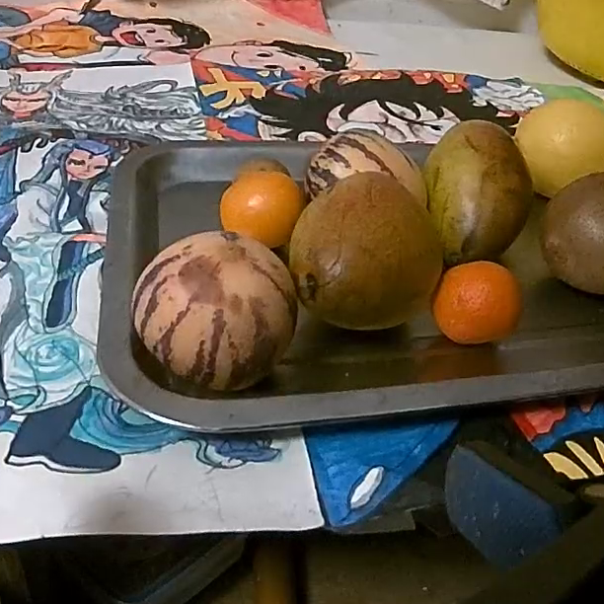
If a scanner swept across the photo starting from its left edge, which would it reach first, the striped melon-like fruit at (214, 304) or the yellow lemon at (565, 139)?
the striped melon-like fruit

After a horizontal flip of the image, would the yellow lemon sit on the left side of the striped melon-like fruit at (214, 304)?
yes

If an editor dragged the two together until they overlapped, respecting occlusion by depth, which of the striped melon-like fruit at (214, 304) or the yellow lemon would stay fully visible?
the striped melon-like fruit

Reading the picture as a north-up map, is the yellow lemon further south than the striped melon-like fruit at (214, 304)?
no

